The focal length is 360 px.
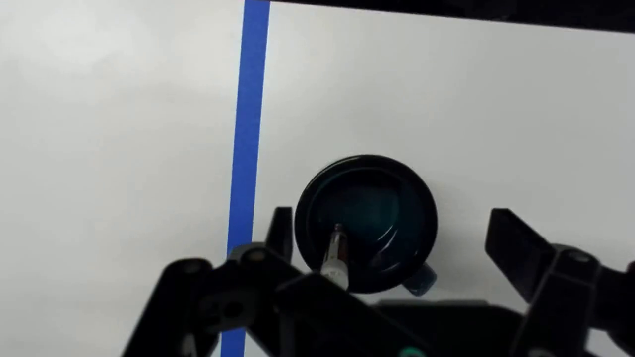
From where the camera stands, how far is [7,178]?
35.8cm

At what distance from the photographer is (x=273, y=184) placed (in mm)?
355

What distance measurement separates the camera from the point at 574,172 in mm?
352

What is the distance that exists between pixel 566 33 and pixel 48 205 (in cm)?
52.5

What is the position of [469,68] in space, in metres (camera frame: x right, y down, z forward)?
(0.141, -0.105, 0.343)

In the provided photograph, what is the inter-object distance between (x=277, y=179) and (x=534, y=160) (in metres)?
0.249

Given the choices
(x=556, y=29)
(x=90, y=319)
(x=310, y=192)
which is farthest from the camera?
(x=90, y=319)

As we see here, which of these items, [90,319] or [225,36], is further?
[90,319]

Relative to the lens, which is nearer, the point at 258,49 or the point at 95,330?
the point at 258,49

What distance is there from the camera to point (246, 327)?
0.385ft

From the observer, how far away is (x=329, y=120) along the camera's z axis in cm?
34.8

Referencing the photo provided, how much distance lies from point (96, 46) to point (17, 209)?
0.179m

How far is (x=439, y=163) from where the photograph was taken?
35.2cm

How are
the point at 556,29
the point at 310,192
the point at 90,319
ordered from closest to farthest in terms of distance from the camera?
the point at 310,192 < the point at 556,29 < the point at 90,319

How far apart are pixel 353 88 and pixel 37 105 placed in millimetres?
304

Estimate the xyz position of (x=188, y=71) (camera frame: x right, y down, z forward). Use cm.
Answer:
(-12.5, -10.4, 34.6)

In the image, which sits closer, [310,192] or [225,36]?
[310,192]

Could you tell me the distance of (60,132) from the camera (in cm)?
35.3

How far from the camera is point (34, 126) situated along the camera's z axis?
13.87 inches

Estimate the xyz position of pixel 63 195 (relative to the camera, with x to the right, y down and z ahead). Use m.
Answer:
(-0.252, 0.015, 0.359)

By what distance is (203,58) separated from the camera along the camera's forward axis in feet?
1.130

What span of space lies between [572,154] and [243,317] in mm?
362

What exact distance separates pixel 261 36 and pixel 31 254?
31.5 cm
